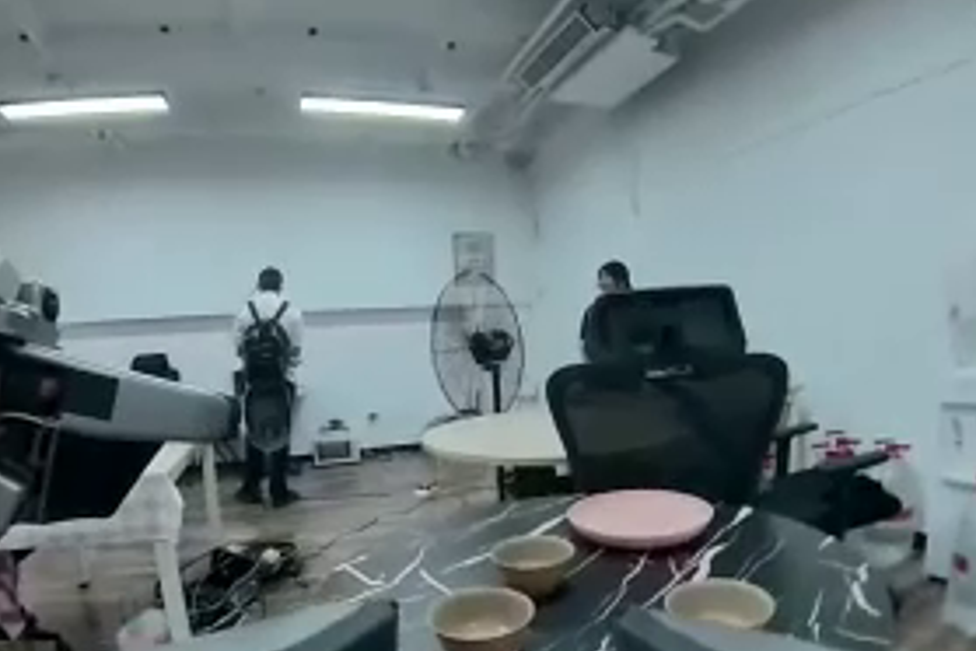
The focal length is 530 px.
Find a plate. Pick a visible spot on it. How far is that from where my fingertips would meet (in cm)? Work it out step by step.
Where the fingertips would meet: pixel (460, 609), depth ~ 10.7 cm
Plate: pixel (638, 519), depth ~ 90.6 cm
Forward = object depth - fingertip depth = 90.6 - 10.7 = 79.9 cm
Right of the fingertips ~ 26.6 cm
Down from the fingertips ~ 23.2 cm
Distance = sqrt(forward**2 + right**2 + down**2) = sqrt(79.9**2 + 26.6**2 + 23.2**2) = 87.3 cm
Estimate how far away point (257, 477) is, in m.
3.911
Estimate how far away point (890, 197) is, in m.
2.040
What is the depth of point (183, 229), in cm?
434.6
